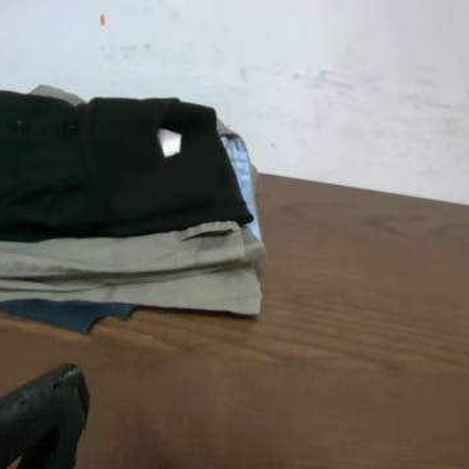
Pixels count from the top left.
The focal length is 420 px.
How far sideways must you move the gripper to be aligned with the dark fabric at pixel [73, 314], in millimetres? Answer in a sentence.
=> That's 162 millimeters to the left.
How far forward of the tool tip is the black garment at pixel [47, 168], along the tool axis, in millimetres? Tell me briefly.
=> Estimated 237 millimeters.
How far ahead of the fingertips is the dark fabric at pixel [73, 314], measured along the gripper's pointing direction, in millimetres? Tell me briefly.
=> 186 millimeters along the approach axis.
Do I correct left or right to get aligned with the black garment at pixel [47, 168]? Answer in a sentence.
=> For the black garment at pixel [47, 168], it's left.
